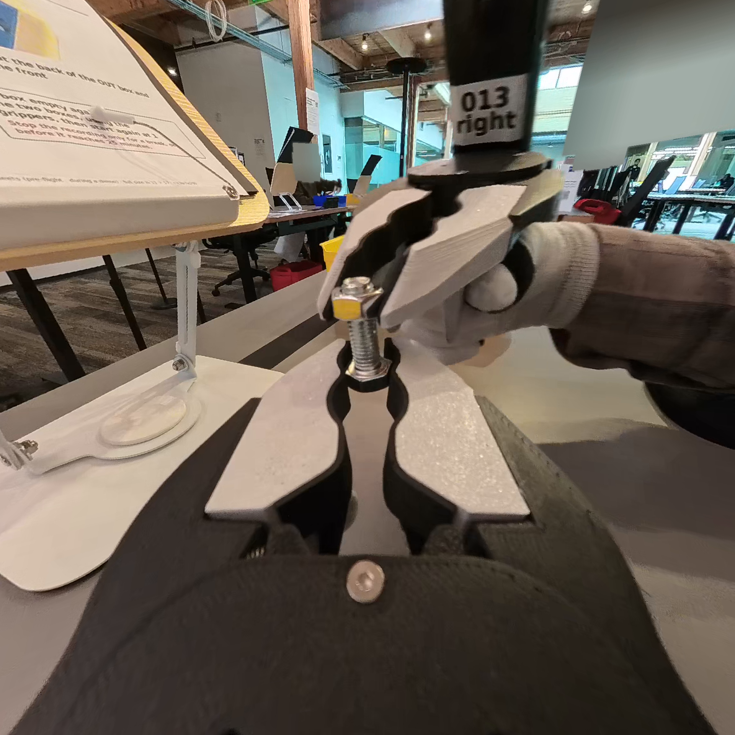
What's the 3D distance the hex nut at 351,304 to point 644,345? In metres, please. 0.233 metres
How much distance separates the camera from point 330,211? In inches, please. 106.1 inches
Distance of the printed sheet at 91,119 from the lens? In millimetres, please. 208 millimetres
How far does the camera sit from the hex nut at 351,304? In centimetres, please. 9.2 centimetres
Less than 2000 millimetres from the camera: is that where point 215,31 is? no
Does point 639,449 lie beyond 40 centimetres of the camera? no
